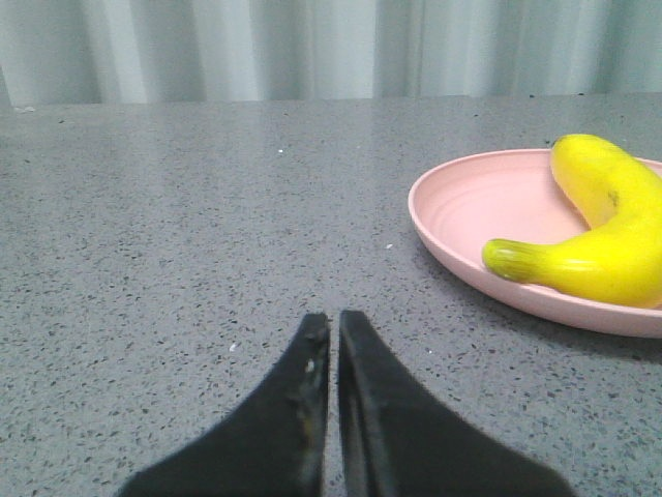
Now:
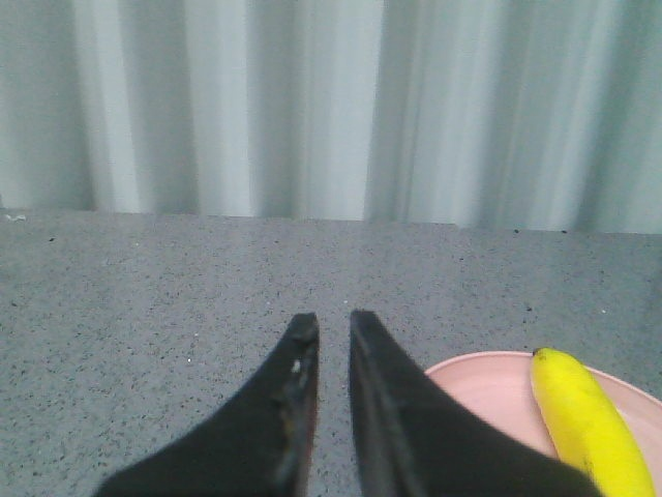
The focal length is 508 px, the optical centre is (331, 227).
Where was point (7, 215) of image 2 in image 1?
[15, 107]
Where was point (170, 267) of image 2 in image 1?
[179, 132]
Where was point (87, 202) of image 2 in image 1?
[93, 94]
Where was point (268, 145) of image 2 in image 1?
[271, 20]
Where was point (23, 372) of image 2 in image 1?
[37, 197]
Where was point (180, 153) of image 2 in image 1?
[182, 36]
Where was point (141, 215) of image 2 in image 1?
[147, 102]
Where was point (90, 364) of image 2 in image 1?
[104, 191]
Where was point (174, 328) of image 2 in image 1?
[186, 168]
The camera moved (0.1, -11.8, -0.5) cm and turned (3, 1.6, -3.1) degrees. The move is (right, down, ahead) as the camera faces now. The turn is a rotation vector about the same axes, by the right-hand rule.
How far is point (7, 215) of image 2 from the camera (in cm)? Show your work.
In image 1: (15, 107)
Lens distortion: small
With the camera's turn undone = (15, 107) rotated by (-3, -1.6, 3.1) degrees = (5, 116)
Disparity in y = 116 − 215 = -99 px
Pixels from centre = 116 − 227 = -111 px
Depth = (focal length × move down − pixels from centre × move ahead) / disparity = (508 × (-11.8) − (-111) × (-0.5)) / (-99) = (-5994.4 − 55.5) / (-99) = -6049.9 / (-99) = 61.1 cm
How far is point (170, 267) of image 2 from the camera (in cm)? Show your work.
In image 1: (179, 132)
Lens distortion: small
With the camera's turn undone = (179, 132) rotated by (-3, -1.6, 3.1) degrees = (169, 150)
Disparity in y = 150 − 267 = -117 px
Pixels from centre = 150 − 227 = -77 px
Depth = (focal length × move down − pixels from centre × move ahead) / disparity = (508 × (-11.8) − (-77) × (-0.5)) / (-117) = (-5994.4 − 38.5) / (-117) = -6032.9 / (-117) = 51.6 cm
